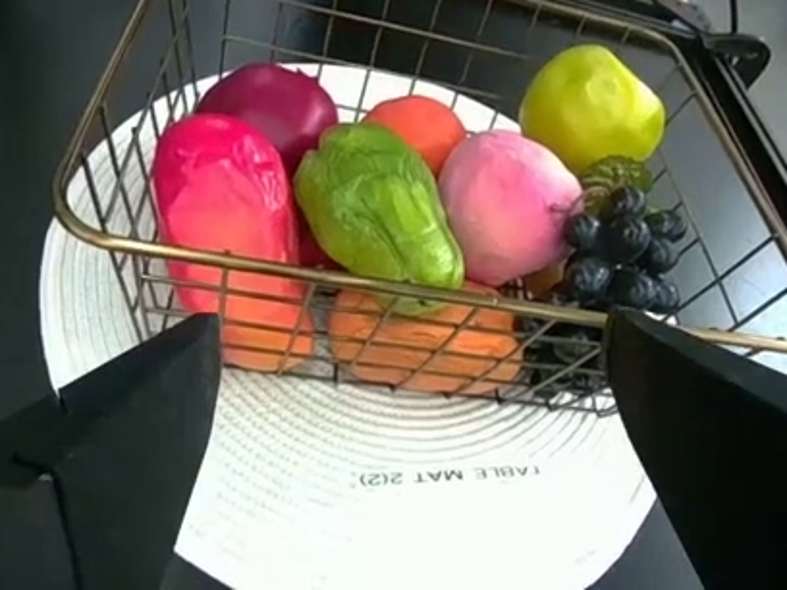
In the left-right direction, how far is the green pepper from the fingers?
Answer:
Left 0.009 metres.
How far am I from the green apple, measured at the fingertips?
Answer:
0.246 metres.
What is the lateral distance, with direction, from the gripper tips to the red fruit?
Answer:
Left 0.074 metres.
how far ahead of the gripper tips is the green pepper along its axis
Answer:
0.156 metres.
